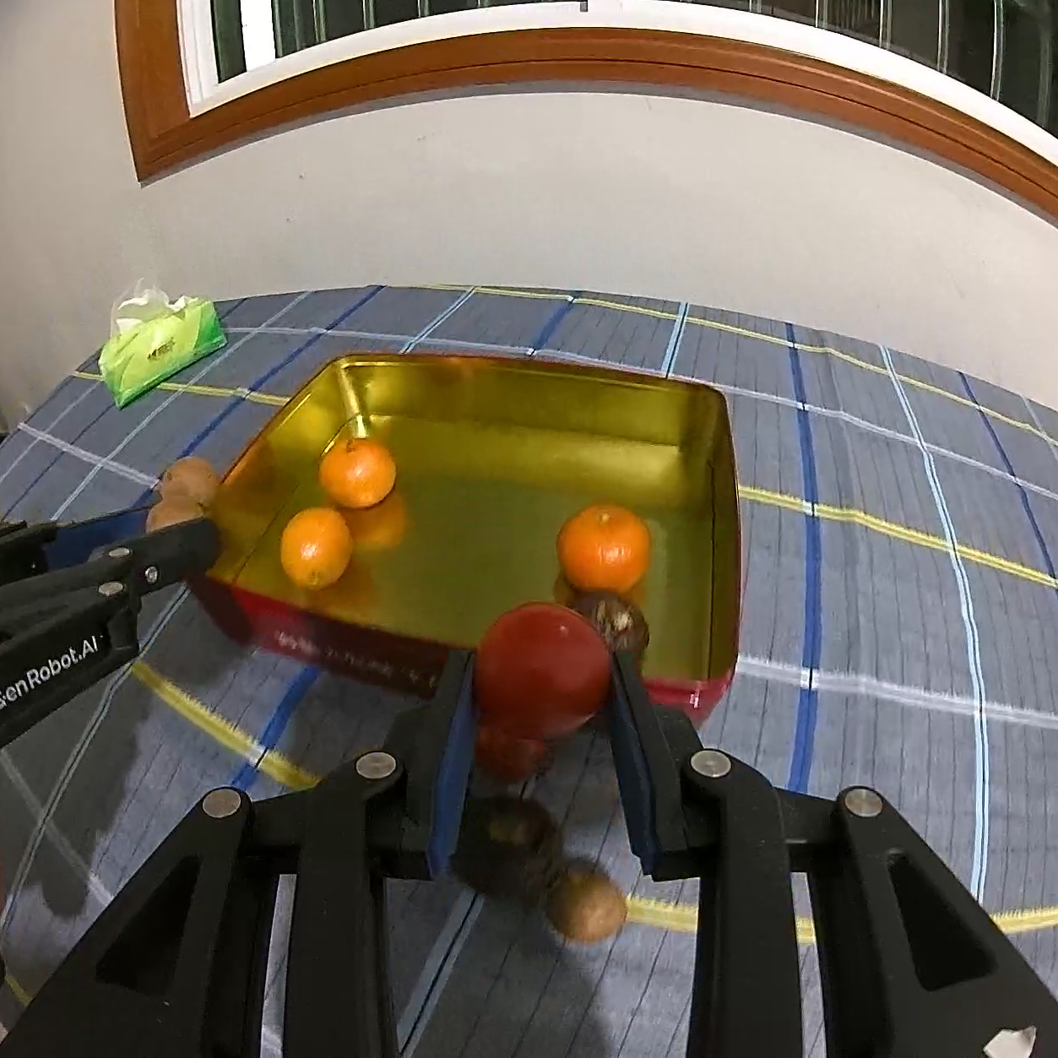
[request] If a push sent the red round fruit at <540, 675> sliding toward the green tissue pack, which direction would it head from the camera's viewpoint, right or left?
A) right B) left
[reply] B
[request] If this photo were mirrored left to right, would the green tissue pack end up on the left half?
A) yes B) no
[reply] B
[request] With y measured upward from the image's bottom edge, is the y of the green tissue pack greater than the y of the red round fruit at <540, 675>?
A) yes B) no
[reply] A
[request] Measuring distance in pixels from the image's bottom edge, which of the green tissue pack or the red round fruit at <540, 675> is farther?
A) the red round fruit B) the green tissue pack
[reply] B
[request] If the camera focused exactly on the red round fruit at <540, 675>, would the green tissue pack be blurred because it lies behind the focus or in front of the focus?
A) behind the focus B) in front of the focus
[reply] A
